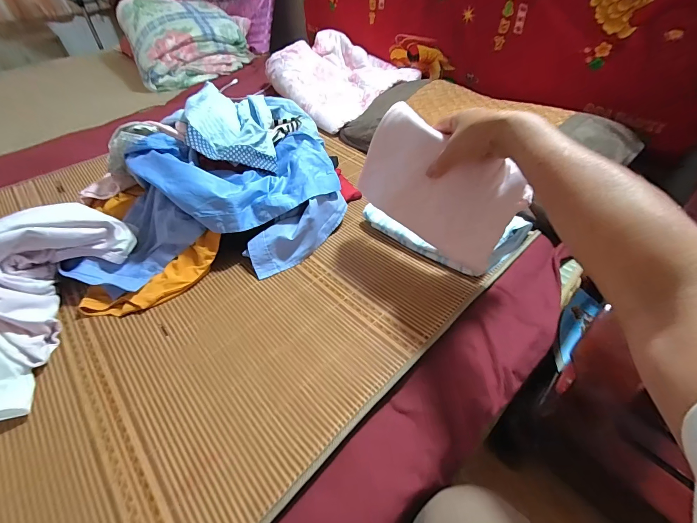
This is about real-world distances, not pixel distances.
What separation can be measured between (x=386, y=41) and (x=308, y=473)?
3.823 feet

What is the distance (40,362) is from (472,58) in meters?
1.12

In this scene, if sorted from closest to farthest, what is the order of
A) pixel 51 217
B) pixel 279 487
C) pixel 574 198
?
1. pixel 574 198
2. pixel 279 487
3. pixel 51 217

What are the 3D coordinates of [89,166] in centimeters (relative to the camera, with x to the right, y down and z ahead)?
(-65.4, -24.1, 81.0)

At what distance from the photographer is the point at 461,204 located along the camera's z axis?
44.7cm

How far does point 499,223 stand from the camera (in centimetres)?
44.5

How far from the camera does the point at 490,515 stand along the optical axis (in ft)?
1.00

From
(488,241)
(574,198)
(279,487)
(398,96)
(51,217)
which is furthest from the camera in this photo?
(398,96)

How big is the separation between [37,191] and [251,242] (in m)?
0.58

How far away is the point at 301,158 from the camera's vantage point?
62.7 centimetres

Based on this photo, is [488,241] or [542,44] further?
[542,44]

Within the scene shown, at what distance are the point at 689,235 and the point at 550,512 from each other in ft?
2.36

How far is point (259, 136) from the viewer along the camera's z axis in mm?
621

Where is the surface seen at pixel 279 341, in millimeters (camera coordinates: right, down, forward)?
(-104, 121, 484)

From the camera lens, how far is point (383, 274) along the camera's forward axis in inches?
22.66

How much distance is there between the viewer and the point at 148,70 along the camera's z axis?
1114 mm

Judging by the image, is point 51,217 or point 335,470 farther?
point 51,217

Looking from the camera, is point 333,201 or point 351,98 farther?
point 351,98

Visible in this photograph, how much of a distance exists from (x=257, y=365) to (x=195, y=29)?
49.53 inches

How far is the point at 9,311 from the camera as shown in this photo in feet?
1.47

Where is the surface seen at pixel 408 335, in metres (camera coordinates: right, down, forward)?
(0.089, 0.109, 0.472)

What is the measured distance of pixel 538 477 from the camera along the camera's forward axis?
67.7cm

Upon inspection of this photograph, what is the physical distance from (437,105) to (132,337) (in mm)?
826
